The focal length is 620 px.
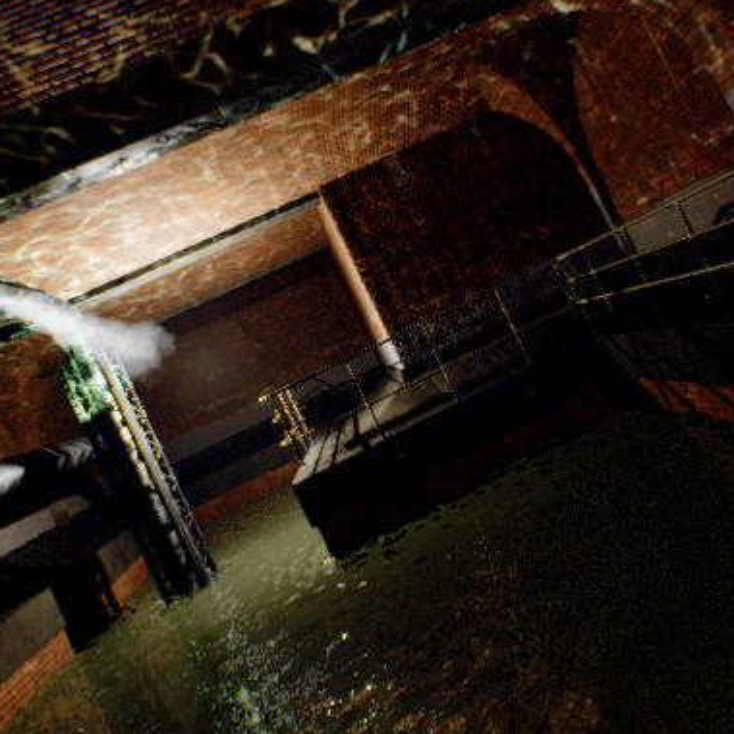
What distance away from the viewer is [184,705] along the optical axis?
45.5ft

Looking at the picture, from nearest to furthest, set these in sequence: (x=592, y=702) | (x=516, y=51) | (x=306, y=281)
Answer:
1. (x=592, y=702)
2. (x=516, y=51)
3. (x=306, y=281)

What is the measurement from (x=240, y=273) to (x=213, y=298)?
1.05m

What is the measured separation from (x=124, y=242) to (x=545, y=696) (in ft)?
31.5

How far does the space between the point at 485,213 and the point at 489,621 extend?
7028mm

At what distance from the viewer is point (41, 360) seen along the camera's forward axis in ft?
52.3

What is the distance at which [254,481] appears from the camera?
63.2 feet

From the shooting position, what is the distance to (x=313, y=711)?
13.8 m

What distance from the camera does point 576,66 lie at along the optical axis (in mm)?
10280

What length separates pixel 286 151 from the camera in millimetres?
9866

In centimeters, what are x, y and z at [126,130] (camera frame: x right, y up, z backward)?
(-250, 250, -648)

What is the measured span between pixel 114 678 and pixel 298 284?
1287 centimetres

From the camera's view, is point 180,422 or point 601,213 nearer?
point 601,213

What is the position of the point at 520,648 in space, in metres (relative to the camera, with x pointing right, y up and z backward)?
(2.30, -4.11, -9.37)

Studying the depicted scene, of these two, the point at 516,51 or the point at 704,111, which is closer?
the point at 704,111

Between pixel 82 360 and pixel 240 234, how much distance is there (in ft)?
11.6

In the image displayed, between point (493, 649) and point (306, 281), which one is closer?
point (493, 649)

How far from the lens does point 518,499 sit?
9.34 m

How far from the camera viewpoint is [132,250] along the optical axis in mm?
10819

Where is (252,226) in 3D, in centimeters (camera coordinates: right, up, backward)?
(-211, 266, -1152)

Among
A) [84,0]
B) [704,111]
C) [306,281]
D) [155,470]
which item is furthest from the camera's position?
[306,281]

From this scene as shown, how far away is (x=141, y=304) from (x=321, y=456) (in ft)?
23.9

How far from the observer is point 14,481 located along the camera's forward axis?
10914 mm
